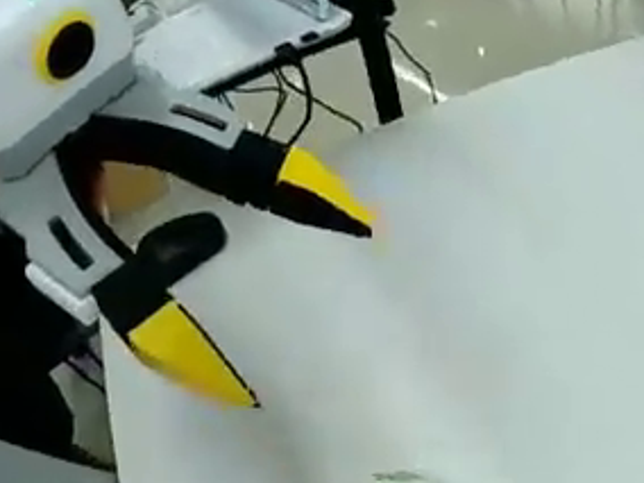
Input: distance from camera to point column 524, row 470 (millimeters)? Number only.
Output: 242
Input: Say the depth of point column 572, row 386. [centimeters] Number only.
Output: 27.2
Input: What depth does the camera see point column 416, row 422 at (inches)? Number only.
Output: 11.2
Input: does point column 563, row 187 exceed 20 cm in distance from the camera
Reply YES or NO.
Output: YES
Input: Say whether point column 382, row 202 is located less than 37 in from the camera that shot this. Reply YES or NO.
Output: YES
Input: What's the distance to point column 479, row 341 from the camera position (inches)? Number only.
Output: 12.4
